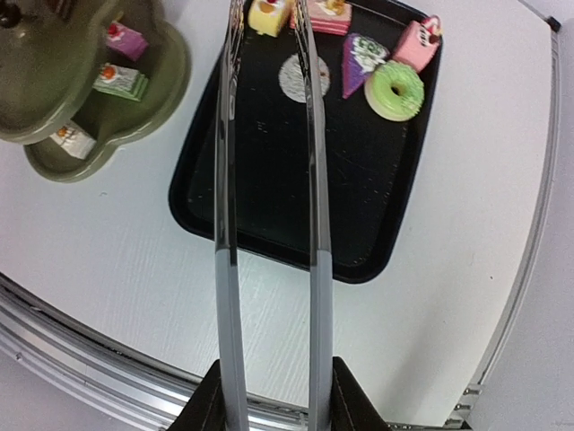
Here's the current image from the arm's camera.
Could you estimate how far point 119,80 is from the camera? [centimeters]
28.2 centimeters.
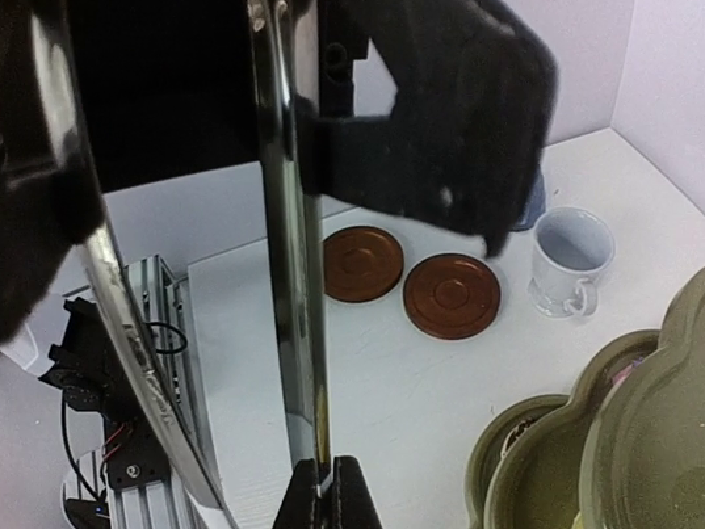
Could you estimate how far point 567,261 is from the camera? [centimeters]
46.6 centimeters.
